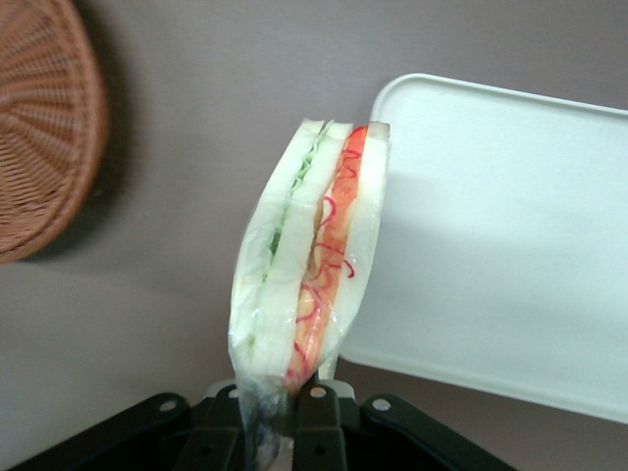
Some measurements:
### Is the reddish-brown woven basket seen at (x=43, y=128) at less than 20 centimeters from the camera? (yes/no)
No

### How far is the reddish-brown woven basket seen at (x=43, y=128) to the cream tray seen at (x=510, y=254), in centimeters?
Looks like 43.6 centimeters.

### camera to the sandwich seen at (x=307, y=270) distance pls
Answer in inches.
I'd say 5.6 inches.

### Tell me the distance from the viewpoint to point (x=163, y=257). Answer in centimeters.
37.6 centimeters from the camera.

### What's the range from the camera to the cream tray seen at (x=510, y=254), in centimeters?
Approximately 33.5 centimeters.

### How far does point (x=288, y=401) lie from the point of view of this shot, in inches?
About 4.8 inches from the camera.

